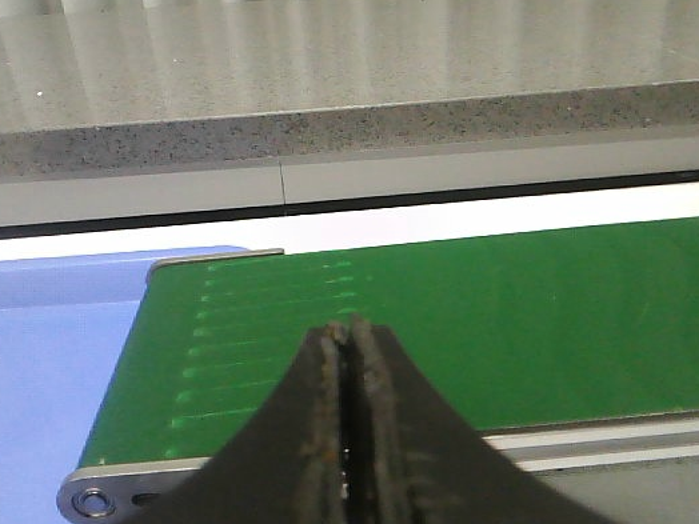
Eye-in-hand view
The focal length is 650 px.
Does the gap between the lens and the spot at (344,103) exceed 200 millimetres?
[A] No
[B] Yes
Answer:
B
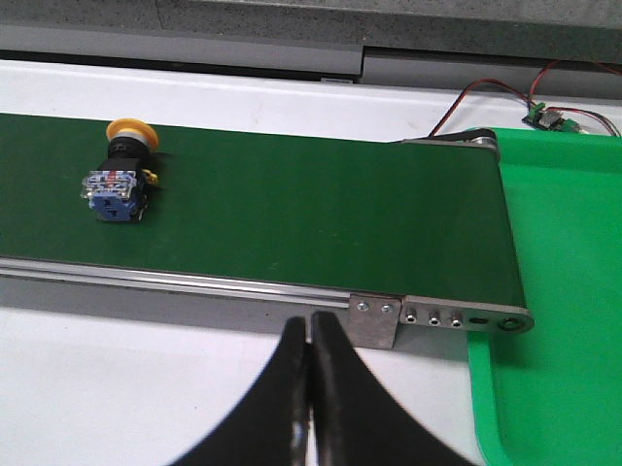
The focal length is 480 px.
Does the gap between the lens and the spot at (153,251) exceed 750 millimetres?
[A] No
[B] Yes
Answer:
A
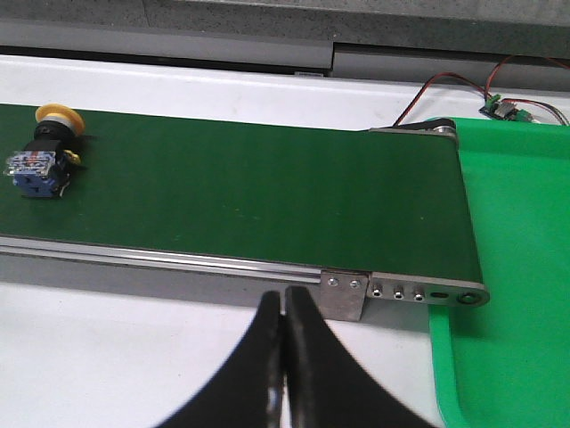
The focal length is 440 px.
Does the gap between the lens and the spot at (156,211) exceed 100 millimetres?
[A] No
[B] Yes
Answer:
B
